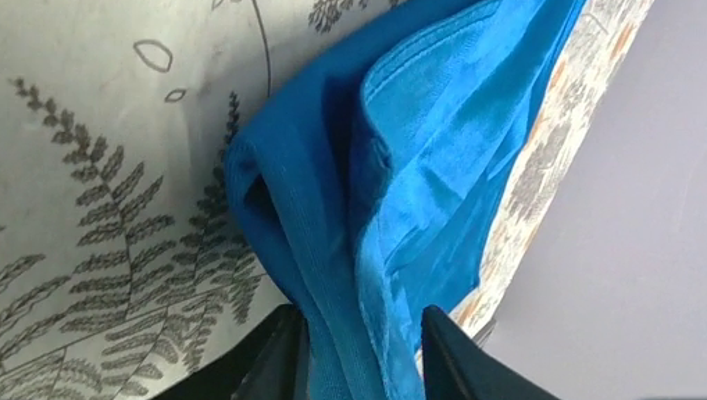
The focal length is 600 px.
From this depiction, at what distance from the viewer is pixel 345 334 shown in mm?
142

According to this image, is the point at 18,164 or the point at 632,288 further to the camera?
the point at 632,288

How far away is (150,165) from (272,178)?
23mm

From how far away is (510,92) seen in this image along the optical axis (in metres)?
0.243

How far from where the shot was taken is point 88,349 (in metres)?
0.112

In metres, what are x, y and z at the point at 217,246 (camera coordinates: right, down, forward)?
(-0.030, 0.011, 0.135)

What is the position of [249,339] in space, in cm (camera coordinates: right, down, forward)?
(-2.0, 2.7, 11.5)

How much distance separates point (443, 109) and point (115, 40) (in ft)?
0.436

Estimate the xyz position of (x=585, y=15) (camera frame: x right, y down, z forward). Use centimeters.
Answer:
(14.5, -11.4, 37.3)

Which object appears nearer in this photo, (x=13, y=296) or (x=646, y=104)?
(x=13, y=296)

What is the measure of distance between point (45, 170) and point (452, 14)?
0.378 ft

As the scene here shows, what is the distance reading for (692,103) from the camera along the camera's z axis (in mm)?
691

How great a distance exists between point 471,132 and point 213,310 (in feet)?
0.430

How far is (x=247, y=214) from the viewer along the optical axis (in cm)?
12.6

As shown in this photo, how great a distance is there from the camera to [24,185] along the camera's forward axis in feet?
0.279

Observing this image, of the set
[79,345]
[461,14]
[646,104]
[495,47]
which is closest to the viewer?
[79,345]

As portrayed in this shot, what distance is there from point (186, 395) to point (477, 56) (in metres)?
0.153

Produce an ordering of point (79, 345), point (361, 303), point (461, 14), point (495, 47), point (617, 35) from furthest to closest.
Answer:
point (617, 35) → point (495, 47) → point (461, 14) → point (361, 303) → point (79, 345)

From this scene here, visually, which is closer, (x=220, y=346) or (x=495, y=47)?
(x=220, y=346)

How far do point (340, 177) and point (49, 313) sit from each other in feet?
0.204

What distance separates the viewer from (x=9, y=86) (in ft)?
0.253

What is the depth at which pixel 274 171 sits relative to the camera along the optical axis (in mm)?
117

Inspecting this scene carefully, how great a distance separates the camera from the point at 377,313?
14.1 cm
